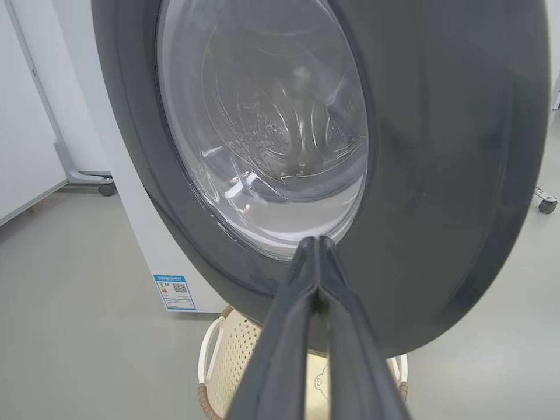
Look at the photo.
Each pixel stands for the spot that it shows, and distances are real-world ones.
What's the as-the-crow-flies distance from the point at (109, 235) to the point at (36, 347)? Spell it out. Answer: forty centimetres
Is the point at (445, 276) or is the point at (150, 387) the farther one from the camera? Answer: the point at (150, 387)
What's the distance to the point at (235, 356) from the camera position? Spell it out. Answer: fifty-three centimetres
